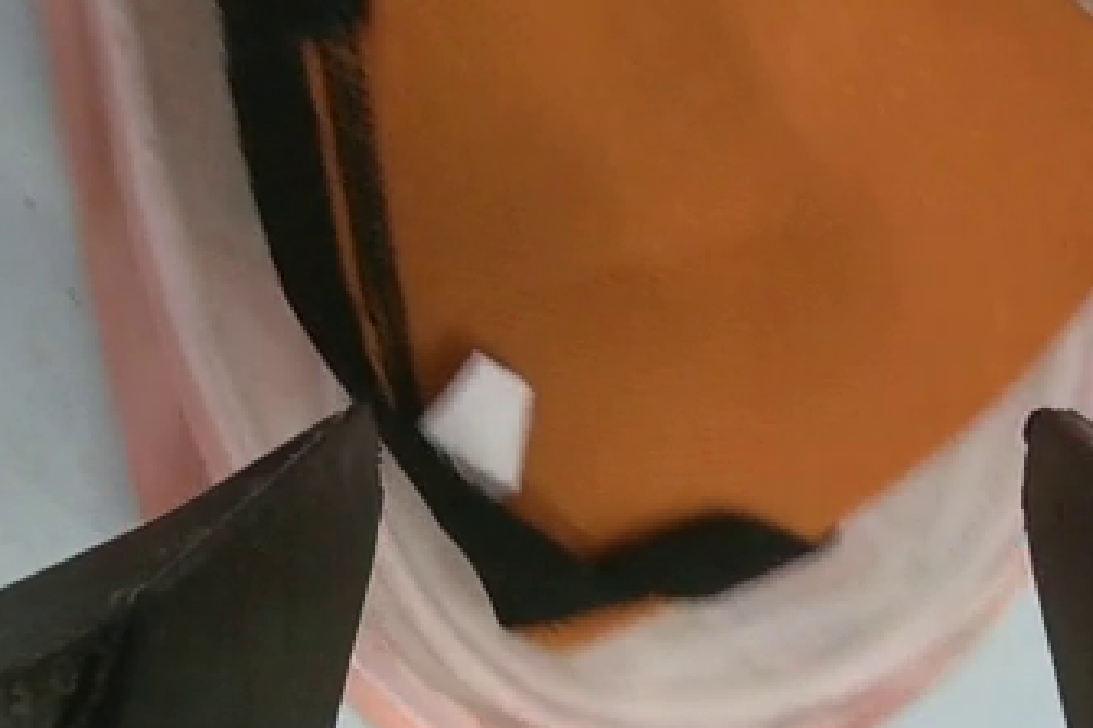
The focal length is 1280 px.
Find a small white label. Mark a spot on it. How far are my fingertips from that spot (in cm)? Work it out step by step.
Where the fingertips would meet: at (695, 419), depth: about 14.9 cm
Small white label: at (484, 426), depth: about 19.2 cm
Forward = object depth - fingertip depth = 19.2 - 14.9 = 4.3 cm
Right of the fingertips: about -3.3 cm
Down from the fingertips: about 0.6 cm
Total distance = sqrt(forward^2 + right^2 + down^2) = sqrt(4.3^2 + (-3.3)^2 + 0.6^2) = 5.5 cm
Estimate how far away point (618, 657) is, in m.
0.220
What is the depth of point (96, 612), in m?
0.087
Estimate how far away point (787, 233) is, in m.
0.204
